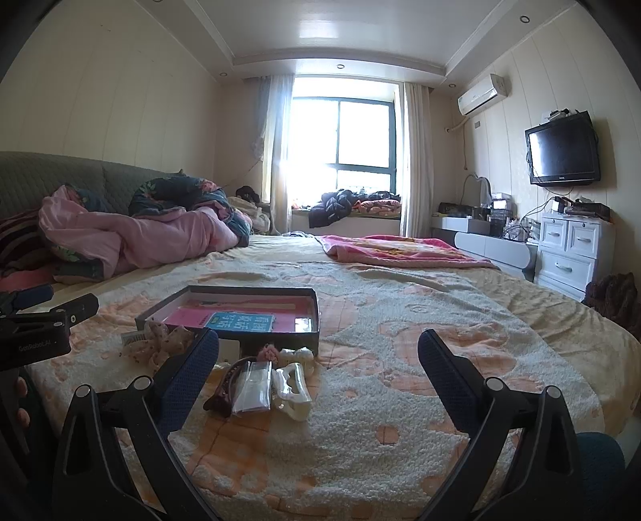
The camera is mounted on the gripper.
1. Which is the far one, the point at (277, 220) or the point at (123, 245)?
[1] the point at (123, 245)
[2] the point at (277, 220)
[2]
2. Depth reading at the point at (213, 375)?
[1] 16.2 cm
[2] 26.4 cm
[2]
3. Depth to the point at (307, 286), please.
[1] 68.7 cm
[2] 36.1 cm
[1]
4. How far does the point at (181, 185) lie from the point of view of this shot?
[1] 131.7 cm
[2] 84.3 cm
[1]
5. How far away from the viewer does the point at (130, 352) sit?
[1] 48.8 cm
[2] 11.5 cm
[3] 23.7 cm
[3]
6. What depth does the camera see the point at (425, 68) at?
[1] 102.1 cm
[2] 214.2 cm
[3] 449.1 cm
[2]
